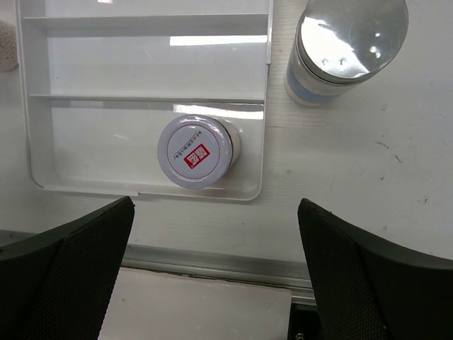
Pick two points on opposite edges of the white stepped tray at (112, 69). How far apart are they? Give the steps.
Physical size: about 26.6 cm
Opposite edges: (23, 100), (264, 100)
Apparent size = 264 - 23 = 241 px
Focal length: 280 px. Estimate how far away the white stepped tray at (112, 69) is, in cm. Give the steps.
Depth = focal length * physical size / apparent size = 280 * 26.6 / 241 = 30.9 cm
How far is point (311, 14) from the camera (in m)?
0.153
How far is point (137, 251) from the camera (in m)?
0.359
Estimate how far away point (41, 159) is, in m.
0.329
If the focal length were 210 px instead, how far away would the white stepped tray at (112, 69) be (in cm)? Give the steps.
Depth = focal length * physical size / apparent size = 210 * 26.6 / 241 = 23.2 cm
